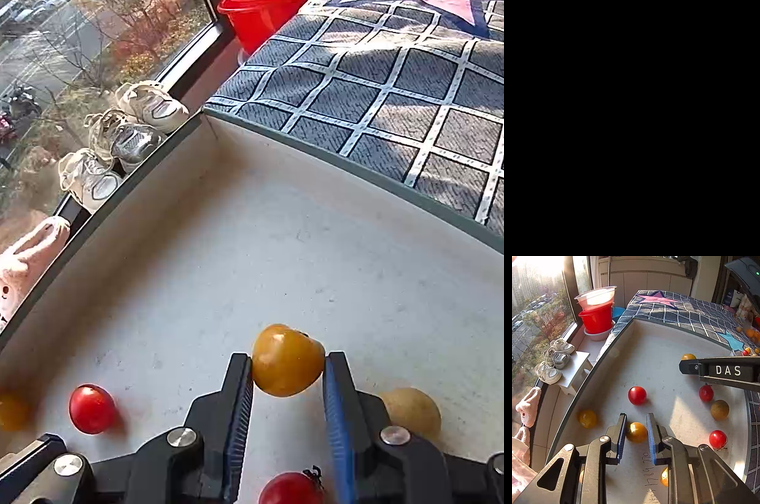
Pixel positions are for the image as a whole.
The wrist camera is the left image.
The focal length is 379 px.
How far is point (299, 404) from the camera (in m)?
0.137
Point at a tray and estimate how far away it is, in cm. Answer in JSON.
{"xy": [357, 245], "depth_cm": 16.3}
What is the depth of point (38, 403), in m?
0.157
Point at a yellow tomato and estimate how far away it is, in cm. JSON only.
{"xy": [286, 360], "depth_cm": 11.3}
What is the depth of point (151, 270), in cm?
17.9
